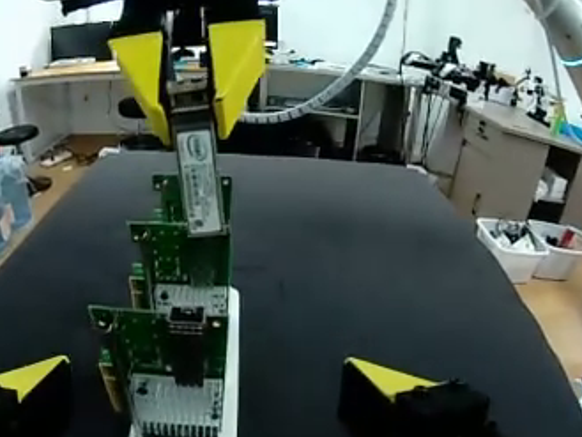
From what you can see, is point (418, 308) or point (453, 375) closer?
point (453, 375)

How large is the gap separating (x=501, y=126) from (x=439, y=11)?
62.88 inches

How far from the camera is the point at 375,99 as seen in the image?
9.291 ft

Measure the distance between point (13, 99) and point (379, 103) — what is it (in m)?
2.895

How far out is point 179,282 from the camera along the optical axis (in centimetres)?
23.7

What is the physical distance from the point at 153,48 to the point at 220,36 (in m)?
0.034

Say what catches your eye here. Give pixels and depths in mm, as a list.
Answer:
- metal port cage (188, 321): 150 mm

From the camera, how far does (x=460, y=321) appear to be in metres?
0.394

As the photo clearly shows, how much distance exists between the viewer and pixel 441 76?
219.3 centimetres

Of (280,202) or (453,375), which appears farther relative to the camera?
(280,202)

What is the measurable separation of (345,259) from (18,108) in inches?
115.17

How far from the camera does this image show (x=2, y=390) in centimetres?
5.7

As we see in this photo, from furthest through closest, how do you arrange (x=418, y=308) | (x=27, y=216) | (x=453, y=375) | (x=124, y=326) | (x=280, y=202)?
(x=27, y=216) > (x=280, y=202) > (x=418, y=308) > (x=453, y=375) > (x=124, y=326)

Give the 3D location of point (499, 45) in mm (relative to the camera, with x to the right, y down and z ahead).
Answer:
(1961, -1502, 2698)

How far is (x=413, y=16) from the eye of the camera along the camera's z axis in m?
2.685

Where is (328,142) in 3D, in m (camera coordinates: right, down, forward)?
(0.299, -0.580, 2.833)

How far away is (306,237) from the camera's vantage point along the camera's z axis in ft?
1.664

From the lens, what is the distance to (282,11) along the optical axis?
2671 mm
